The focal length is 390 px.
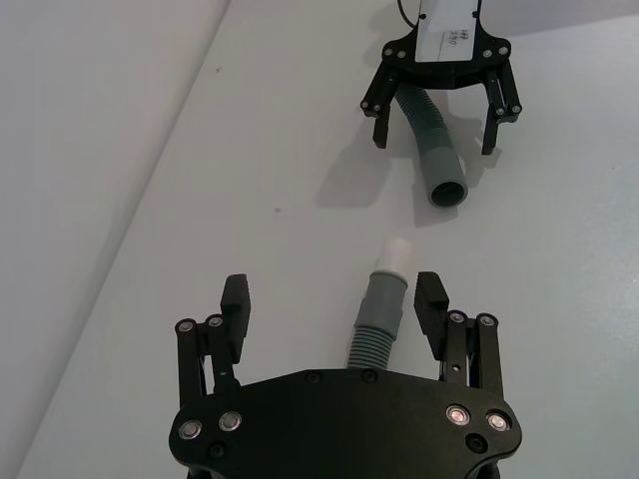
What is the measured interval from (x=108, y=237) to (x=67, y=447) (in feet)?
0.577

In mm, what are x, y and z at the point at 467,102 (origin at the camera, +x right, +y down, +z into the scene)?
(135, -126, 355)

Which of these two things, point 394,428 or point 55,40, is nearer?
point 394,428

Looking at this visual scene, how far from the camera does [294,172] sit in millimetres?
342

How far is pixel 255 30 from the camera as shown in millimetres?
558

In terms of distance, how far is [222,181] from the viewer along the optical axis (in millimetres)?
355

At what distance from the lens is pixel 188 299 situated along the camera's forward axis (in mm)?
274

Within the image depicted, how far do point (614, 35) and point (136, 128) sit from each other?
0.465 metres

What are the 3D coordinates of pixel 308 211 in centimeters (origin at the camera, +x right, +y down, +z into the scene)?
(-0.8, -2.3, 30.7)

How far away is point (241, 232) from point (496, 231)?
0.185 metres

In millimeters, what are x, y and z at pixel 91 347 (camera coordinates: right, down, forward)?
(-155, 73, 266)

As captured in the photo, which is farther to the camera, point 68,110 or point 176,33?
point 176,33

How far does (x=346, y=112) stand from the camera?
1.263 feet

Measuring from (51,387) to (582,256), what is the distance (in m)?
0.353

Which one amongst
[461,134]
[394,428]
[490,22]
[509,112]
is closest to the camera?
[394,428]

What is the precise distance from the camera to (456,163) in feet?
0.914

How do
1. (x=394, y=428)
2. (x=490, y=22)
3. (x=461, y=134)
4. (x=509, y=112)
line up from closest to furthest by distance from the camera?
1. (x=394, y=428)
2. (x=509, y=112)
3. (x=461, y=134)
4. (x=490, y=22)

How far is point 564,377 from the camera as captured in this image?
0.195 meters

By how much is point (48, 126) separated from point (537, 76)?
414mm

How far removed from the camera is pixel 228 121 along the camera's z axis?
16.51 inches

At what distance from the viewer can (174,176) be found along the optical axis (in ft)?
1.236

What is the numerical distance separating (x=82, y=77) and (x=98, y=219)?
121mm

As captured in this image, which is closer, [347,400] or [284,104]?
[347,400]
